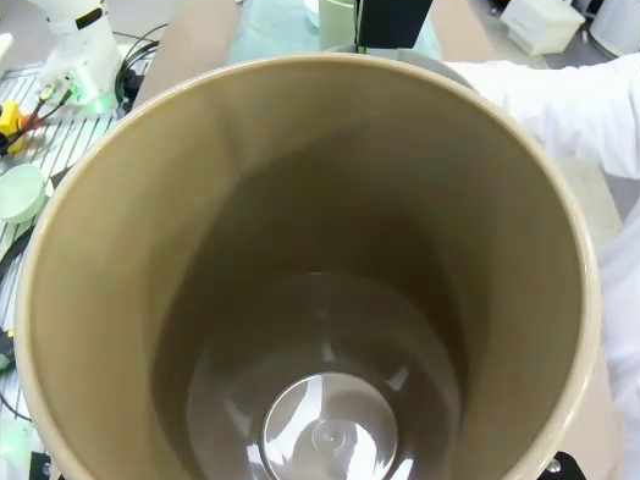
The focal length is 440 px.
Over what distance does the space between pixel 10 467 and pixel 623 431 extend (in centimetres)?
76.0

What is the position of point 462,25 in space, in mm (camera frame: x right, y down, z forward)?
(273, -418, 760)

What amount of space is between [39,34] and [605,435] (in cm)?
317.8

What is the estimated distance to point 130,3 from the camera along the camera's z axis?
2.37 m

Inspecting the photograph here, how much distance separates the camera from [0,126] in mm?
672

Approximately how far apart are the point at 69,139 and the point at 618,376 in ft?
3.14

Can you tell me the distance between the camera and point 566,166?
181.8 centimetres

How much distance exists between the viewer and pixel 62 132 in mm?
759

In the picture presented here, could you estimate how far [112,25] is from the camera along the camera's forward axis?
2.23 metres

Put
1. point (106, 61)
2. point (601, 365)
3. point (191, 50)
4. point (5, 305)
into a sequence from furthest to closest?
point (106, 61)
point (191, 50)
point (5, 305)
point (601, 365)

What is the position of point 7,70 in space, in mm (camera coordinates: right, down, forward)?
(-788, -445, 872)

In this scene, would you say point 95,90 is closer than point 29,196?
No

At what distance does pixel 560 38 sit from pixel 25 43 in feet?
10.74

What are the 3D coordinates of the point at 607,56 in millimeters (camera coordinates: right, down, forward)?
(1982, -1299, 2438)

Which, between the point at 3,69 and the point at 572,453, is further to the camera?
the point at 3,69

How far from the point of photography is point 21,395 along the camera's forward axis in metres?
0.50

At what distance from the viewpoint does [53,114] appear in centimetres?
76.1

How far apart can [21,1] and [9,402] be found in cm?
343.1

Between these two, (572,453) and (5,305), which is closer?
(572,453)

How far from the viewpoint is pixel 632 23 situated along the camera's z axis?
2162 millimetres

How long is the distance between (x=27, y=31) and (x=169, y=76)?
2.61 m

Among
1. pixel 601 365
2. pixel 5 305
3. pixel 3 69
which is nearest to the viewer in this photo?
pixel 601 365

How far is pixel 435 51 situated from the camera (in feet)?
2.21
